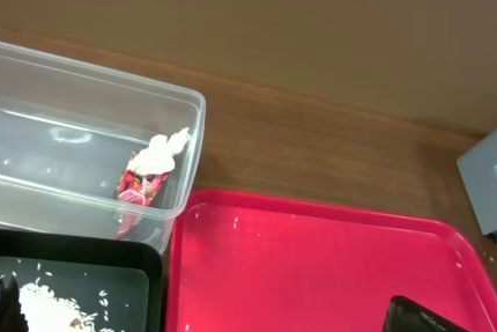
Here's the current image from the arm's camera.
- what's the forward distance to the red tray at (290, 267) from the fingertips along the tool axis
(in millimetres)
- Approximately 280 mm.
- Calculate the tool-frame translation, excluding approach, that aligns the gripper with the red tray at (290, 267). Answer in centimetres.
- Move the gripper 10.0 cm right and 21.0 cm down.
